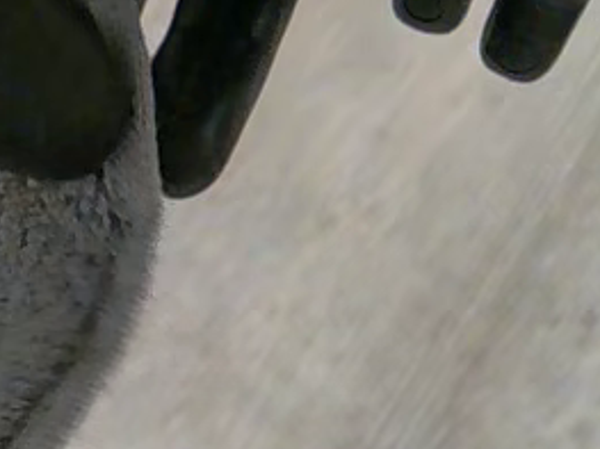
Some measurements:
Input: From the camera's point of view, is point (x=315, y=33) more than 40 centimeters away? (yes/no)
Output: yes
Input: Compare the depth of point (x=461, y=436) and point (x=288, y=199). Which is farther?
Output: point (x=288, y=199)
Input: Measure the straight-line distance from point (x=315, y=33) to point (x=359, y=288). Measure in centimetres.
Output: 24.0 centimeters
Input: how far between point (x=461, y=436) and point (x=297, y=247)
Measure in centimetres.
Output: 20.1 centimeters
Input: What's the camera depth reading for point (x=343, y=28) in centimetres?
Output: 80.7 centimeters
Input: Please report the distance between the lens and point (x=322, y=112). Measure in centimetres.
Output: 78.6 centimeters
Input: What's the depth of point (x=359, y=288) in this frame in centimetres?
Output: 72.5 centimeters
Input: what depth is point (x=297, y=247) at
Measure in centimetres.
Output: 75.5 centimeters
